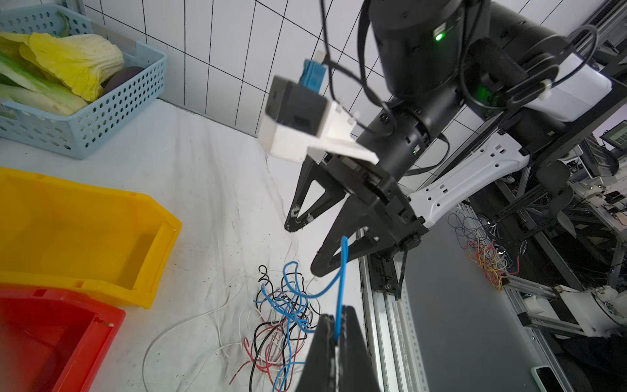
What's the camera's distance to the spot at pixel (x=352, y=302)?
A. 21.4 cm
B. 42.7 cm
B
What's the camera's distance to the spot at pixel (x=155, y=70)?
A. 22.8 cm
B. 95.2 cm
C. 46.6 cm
C
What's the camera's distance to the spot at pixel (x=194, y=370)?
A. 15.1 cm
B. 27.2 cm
B
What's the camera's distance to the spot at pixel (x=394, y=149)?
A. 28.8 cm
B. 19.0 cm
B
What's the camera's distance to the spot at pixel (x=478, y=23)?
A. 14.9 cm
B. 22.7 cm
A
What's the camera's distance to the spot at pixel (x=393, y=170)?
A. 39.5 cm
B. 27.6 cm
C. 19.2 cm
C
